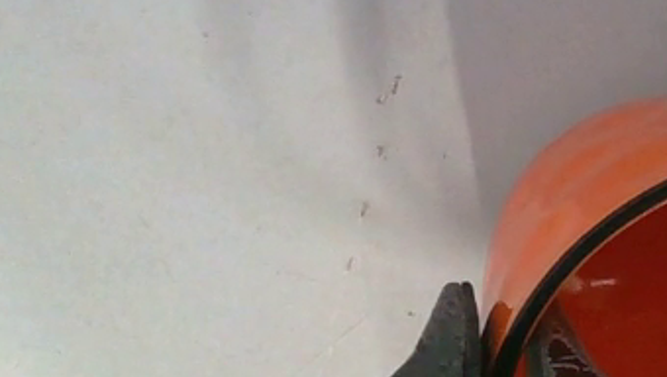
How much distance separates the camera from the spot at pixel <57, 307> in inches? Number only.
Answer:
8.8
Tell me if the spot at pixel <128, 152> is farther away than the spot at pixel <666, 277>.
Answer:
Yes.
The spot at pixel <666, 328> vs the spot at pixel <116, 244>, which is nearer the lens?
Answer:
spot at pixel <666, 328>
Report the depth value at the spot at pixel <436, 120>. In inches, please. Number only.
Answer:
7.8
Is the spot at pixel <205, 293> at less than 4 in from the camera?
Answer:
No.
